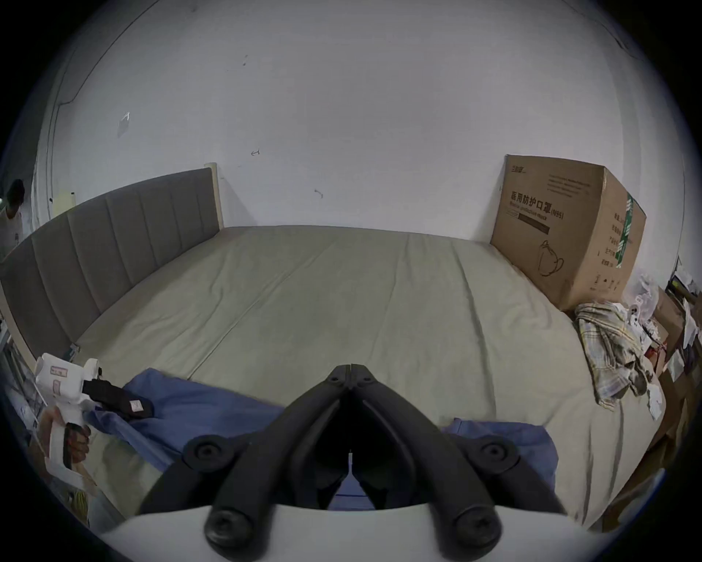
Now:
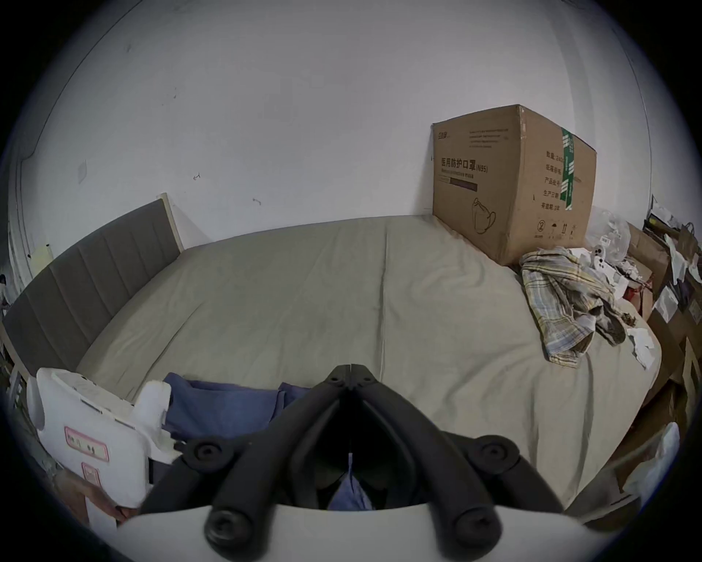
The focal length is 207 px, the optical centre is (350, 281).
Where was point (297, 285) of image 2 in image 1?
[384, 300]
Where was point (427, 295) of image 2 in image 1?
[512, 332]
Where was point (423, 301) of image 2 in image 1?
[511, 338]
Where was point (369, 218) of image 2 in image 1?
[433, 235]
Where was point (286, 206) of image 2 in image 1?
[350, 205]
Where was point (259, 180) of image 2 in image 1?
[325, 171]
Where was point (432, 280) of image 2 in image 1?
[513, 317]
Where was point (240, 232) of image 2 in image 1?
[292, 222]
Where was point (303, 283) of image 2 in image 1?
[390, 298]
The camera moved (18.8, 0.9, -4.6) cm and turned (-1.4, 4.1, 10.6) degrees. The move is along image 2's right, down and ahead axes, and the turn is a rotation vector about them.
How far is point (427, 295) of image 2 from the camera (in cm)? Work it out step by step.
In image 1: (512, 332)
Lens distortion: too large to triangulate
Depth ≈ 45.0 cm
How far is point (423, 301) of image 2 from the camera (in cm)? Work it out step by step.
In image 1: (511, 338)
Lens distortion: too large to triangulate
Depth ≈ 43.3 cm
